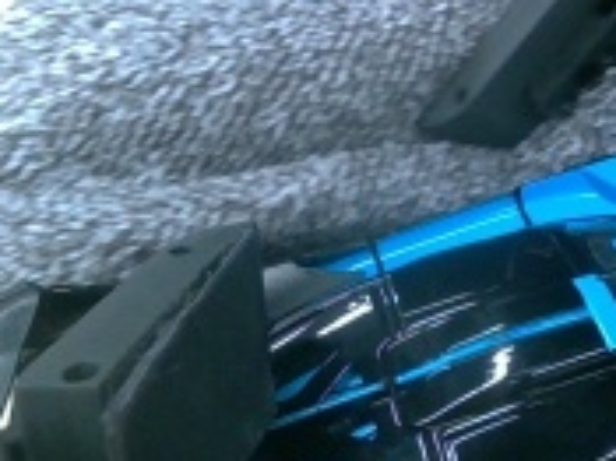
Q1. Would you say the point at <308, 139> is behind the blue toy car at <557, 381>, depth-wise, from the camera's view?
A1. Yes

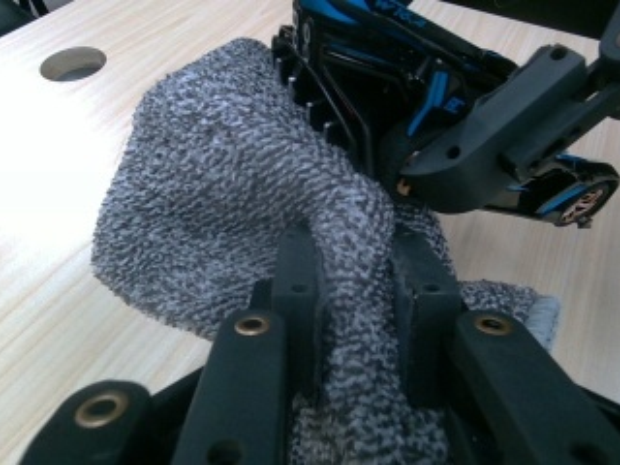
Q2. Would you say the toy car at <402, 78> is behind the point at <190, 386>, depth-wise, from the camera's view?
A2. Yes

